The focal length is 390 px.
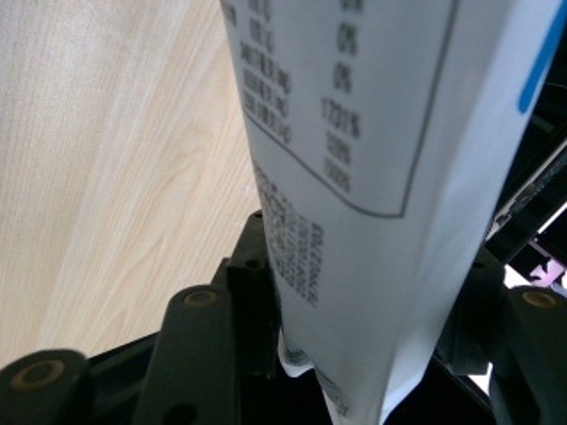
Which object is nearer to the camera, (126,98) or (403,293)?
(403,293)

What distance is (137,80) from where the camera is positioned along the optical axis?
8.03 inches

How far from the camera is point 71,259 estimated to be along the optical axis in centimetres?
26.0

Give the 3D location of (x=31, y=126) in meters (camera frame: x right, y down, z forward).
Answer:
(-0.116, -0.040, 0.186)

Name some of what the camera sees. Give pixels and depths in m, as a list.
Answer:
- packet (357, 133): 0.044 m

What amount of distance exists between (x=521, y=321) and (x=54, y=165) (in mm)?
218

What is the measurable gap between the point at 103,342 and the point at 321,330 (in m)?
0.340

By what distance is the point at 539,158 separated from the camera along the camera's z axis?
1.033 m

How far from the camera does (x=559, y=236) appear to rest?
133.6 cm

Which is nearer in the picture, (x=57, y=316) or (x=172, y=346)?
(x=172, y=346)

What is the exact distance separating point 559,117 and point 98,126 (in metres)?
1.247

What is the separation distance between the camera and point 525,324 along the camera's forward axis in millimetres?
62

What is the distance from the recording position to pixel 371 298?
5.9 cm

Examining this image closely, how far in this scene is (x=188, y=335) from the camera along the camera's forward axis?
0.064 m

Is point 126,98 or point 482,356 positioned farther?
point 126,98

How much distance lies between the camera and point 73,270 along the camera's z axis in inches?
10.54

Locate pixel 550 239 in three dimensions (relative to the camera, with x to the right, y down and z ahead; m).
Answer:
(1.000, 0.103, 1.358)

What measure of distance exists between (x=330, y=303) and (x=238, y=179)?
26.3cm
